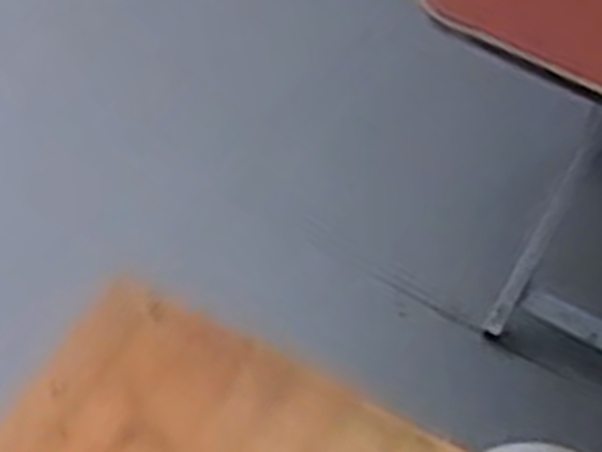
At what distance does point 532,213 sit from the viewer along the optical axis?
6.272ft

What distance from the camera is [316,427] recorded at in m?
0.477

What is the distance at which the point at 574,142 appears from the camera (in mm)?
1814

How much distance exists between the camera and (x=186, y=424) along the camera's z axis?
46.6 centimetres

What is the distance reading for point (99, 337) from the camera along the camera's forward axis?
19.01 inches

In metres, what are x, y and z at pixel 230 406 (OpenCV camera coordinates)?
(-0.026, 0.068, 0.475)

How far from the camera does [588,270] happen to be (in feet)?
5.821

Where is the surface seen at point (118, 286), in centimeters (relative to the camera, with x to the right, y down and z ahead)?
(-7.3, 2.4, 50.6)

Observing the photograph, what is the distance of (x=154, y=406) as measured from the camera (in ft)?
1.537

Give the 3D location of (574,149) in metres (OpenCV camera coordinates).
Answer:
(0.364, -0.101, 1.805)

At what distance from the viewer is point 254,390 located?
0.484 metres

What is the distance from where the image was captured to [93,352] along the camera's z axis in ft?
1.568
